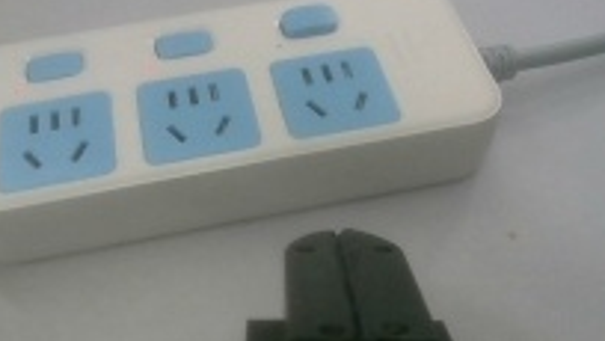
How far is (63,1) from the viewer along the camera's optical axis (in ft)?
0.910

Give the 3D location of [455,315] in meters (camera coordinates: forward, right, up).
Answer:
(0.186, 0.044, -0.042)

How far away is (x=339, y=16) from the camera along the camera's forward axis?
22.5 cm

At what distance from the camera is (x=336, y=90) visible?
0.202m

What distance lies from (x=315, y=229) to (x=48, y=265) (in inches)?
3.31

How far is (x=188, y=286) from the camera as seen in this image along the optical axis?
19.2 centimetres

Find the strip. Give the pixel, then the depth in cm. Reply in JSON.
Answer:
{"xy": [226, 108], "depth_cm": 19.7}

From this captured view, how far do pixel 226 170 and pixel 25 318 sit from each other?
0.244ft

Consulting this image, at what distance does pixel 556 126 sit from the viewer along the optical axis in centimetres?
23.3

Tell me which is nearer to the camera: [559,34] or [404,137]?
[404,137]

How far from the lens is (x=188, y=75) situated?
20.6 cm

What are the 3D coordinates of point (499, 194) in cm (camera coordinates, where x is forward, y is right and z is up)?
(21.4, 6.5, -0.8)

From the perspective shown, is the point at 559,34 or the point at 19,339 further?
the point at 559,34

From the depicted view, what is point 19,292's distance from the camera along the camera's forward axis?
19.0 cm

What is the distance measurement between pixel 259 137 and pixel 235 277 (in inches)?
1.68

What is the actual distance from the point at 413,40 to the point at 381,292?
0.457 ft

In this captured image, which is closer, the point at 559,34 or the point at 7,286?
the point at 7,286

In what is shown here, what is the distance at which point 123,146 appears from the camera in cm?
18.7
